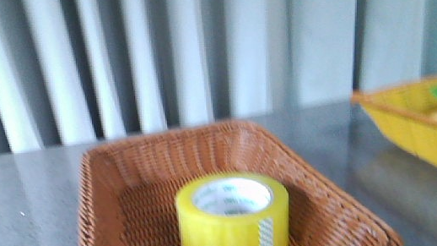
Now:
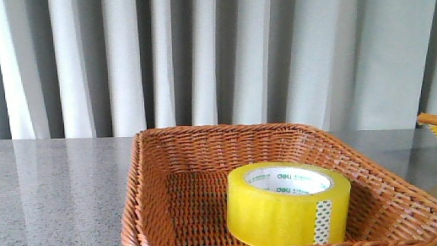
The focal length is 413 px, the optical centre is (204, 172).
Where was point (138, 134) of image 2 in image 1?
[85, 155]
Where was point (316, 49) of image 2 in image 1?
[251, 33]
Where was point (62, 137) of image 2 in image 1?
[8, 152]
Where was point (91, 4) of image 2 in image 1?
[14, 11]
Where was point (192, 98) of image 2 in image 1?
[136, 95]
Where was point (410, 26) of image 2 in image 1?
[338, 1]
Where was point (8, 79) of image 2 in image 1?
out of view
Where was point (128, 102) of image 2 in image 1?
[70, 108]
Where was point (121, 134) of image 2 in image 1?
[68, 142]
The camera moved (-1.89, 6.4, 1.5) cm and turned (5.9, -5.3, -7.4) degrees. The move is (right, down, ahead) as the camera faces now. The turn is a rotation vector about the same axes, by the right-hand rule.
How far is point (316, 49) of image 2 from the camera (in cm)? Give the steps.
In image 1: (251, 33)
Lens distortion: small
Corrected for the turn = (251, 33) rotated by (-5.9, 5.3, 7.4) degrees = (303, 86)
Shift in y = 86 - 49 = 37 px
Pixels from centre = 86 - 172 = -86 px
Depth = (focal length × move down - pixels from centre × move ahead) / shift = (413 × 6.4 - (-86) × 1.5) / 37 = (2643.2 - (-129)) / 37 = 2772.2 / 37 = 74.9 cm
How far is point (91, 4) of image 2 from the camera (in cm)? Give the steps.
In image 1: (14, 11)
Lens distortion: small
Corrected for the turn = (14, 11) rotated by (-5.9, 5.3, 7.4) degrees = (82, 44)
Shift in y = 44 - 4 = 40 px
Pixels from centre = 44 - 172 = -128 px
Depth = (focal length × move down - pixels from centre × move ahead) / shift = (413 × 6.4 - (-128) × 1.5) / 40 = (2643.2 - (-192)) / 40 = 2835.2 / 40 = 70.9 cm
